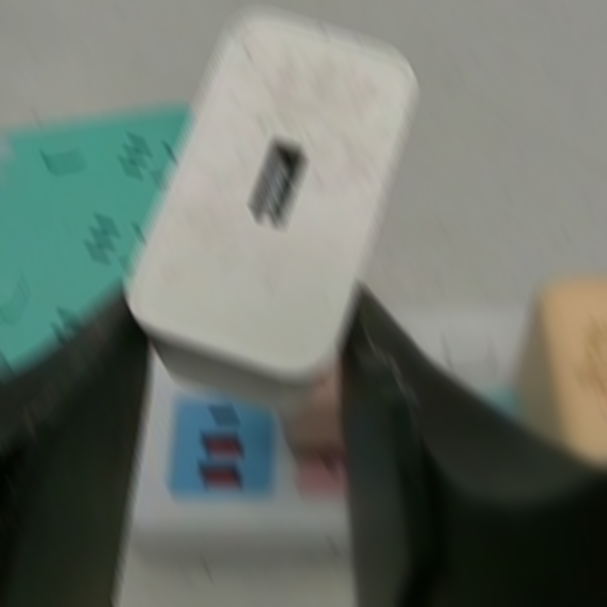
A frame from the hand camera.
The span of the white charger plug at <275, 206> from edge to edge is 1.2 inches.
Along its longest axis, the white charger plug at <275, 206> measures 2.3 inches.
